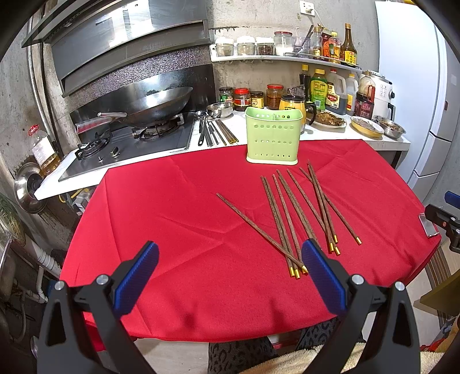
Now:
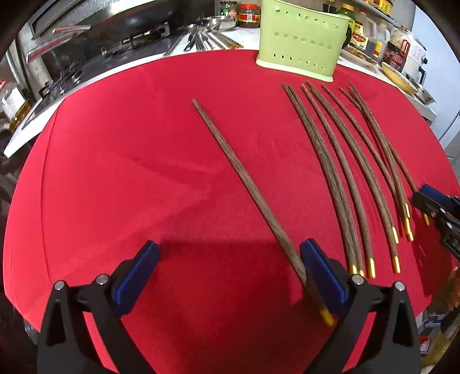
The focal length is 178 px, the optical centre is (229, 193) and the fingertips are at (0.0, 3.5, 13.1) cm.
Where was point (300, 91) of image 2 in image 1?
[271, 179]
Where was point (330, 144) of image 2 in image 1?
[283, 212]
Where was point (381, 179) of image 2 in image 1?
[316, 224]
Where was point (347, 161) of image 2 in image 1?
[292, 220]
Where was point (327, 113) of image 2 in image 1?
[285, 192]
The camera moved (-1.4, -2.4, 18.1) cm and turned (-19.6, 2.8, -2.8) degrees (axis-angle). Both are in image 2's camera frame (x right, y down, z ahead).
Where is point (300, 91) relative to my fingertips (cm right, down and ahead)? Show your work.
Match in image 1: (271, 179)
Lens distortion: too large to triangulate
Depth ≈ 20.4 cm
Right of the camera ≈ 9.9 cm
Down from the camera ≈ -14.4 cm
Offset = (right, down, depth) - fingertips = (9.9, -14.4, 20.4) - (0.0, 3.5, 13.1) = (9.9, -17.9, 7.3) cm
Between the fingers? no
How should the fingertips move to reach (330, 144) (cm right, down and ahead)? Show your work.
Match in image 1: (283, 212)
Lens distortion: too large to triangulate
Depth ≈ 15.8 cm
Right of the camera ≈ 10.4 cm
Down from the camera ≈ -5.1 cm
Offset = (right, down, depth) - fingertips = (10.4, -5.1, 15.8) - (0.0, 3.5, 13.1) = (10.4, -8.6, 2.7) cm
Between the fingers? no
